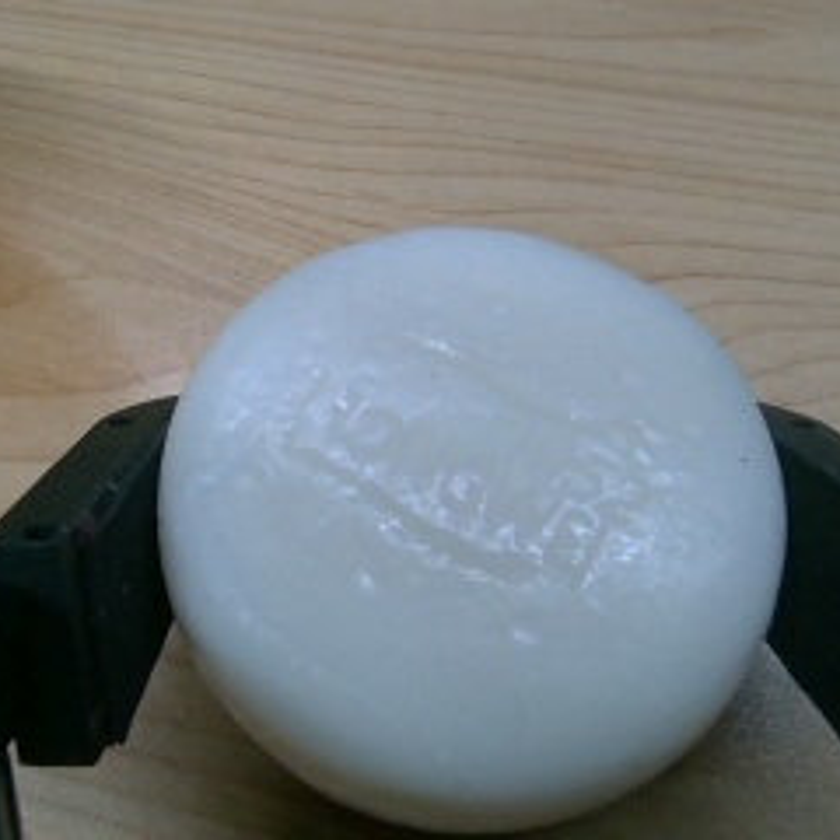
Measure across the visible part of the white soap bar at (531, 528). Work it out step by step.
Physical span ≈ 5.7 cm
Endpoints: (162, 528), (782, 528)
Span in pixels = 782 - 162 = 620 px
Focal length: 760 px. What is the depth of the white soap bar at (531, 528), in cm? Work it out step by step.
Depth = focal length × physical span / span in pixels = 760 × 5.7 / 620 = 7.0 cm
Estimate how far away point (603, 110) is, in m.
0.148
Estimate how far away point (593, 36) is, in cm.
15.8
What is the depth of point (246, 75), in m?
0.156
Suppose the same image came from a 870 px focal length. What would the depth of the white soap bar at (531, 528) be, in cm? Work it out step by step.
Depth = focal length × physical span / span in pixels = 870 × 5.7 / 620 = 8.0 cm
